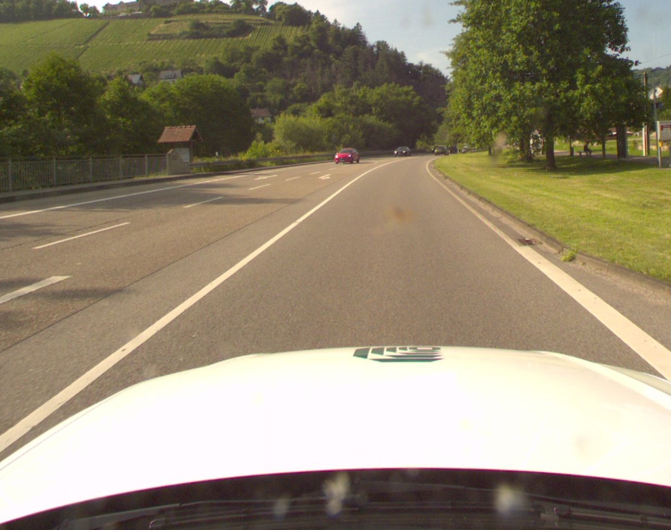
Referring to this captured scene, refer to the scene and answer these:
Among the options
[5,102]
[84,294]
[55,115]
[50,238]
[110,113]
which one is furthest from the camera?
[110,113]

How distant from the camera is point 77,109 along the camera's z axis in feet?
152

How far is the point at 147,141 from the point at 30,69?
16.3 metres

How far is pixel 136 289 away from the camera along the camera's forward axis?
6362 mm

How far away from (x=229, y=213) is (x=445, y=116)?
27.6 metres

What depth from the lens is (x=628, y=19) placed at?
2383cm

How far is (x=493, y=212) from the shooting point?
39.7 feet

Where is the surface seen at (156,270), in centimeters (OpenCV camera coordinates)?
(-223, 1, 720)

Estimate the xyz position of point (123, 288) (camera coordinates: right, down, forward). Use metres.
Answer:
(-2.35, 0.20, 6.48)

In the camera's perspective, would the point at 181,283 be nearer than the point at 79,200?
Yes

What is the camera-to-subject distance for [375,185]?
2171 cm

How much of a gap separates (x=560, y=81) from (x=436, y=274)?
70.6 feet

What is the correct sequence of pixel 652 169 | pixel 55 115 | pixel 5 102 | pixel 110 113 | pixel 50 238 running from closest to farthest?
pixel 50 238 → pixel 652 169 → pixel 5 102 → pixel 55 115 → pixel 110 113

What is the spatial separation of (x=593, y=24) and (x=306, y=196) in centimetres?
1818

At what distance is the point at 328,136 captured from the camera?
73.3m

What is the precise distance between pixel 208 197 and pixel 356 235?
373 inches

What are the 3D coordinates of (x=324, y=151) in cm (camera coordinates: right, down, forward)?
(-132, -1404, 6605)

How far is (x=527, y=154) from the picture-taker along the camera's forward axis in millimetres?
37412

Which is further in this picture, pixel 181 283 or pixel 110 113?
pixel 110 113

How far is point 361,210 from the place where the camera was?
13187 millimetres

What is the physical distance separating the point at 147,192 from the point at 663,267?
1836cm

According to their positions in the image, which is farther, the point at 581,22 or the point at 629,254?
the point at 581,22

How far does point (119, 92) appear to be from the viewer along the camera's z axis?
59.8 m
